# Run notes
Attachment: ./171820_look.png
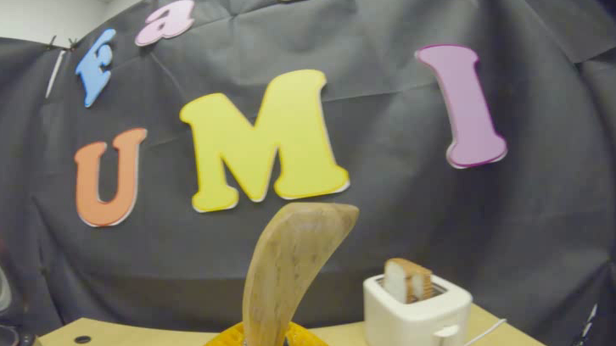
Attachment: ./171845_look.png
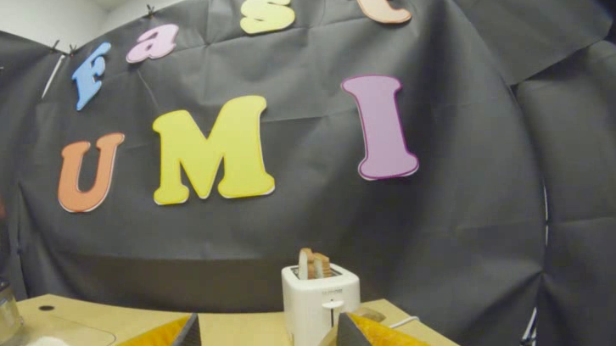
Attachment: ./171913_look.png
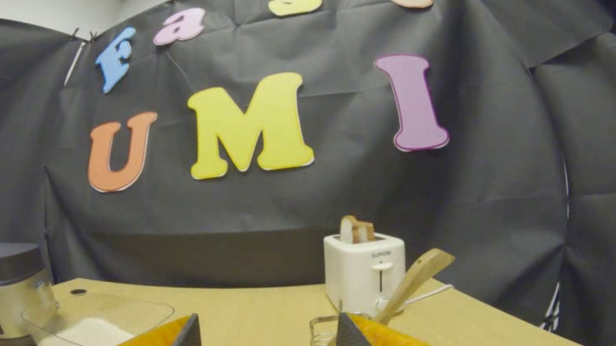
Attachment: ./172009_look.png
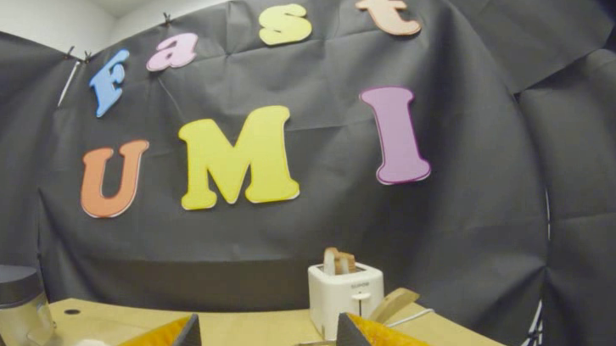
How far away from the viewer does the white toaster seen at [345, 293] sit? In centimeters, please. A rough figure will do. ~44 centimeters
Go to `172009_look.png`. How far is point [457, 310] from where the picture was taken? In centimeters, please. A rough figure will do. ~59 centimeters
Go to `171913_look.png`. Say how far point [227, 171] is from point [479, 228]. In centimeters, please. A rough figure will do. ~70 centimeters
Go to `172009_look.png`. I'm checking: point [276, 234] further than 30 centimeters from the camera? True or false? True
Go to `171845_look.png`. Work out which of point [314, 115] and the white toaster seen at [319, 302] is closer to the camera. The white toaster seen at [319, 302]
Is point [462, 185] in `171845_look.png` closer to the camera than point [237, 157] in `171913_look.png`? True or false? True
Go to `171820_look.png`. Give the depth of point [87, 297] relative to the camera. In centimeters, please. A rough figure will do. ~61 centimeters
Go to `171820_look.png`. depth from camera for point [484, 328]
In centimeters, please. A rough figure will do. ~39 centimeters
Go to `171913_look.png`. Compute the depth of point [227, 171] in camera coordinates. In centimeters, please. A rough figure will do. ~73 centimeters
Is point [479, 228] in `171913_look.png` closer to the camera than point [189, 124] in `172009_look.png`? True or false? True
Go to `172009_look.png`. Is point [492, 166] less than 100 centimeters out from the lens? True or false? True
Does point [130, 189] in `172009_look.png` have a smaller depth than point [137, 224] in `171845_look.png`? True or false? False
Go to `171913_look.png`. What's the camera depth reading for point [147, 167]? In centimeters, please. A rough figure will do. ~77 centimeters
